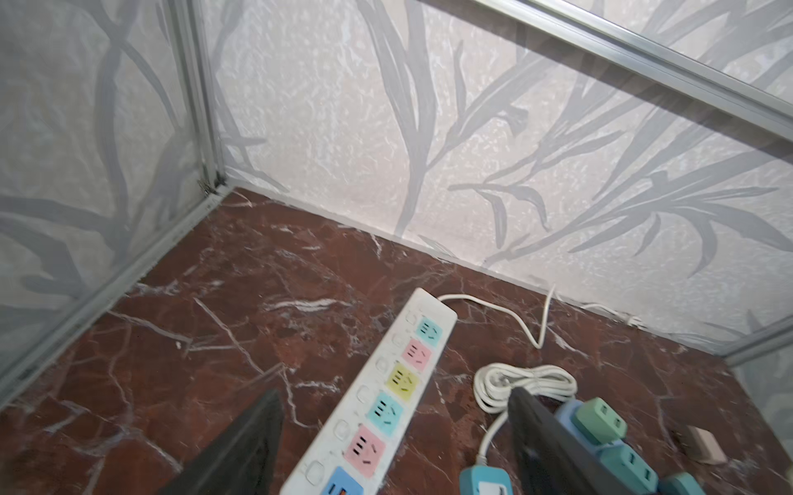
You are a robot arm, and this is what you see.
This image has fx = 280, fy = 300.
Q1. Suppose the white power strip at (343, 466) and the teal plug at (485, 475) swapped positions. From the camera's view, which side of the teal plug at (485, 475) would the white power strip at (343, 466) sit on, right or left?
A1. right

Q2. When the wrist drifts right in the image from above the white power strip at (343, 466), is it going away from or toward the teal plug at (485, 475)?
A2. toward

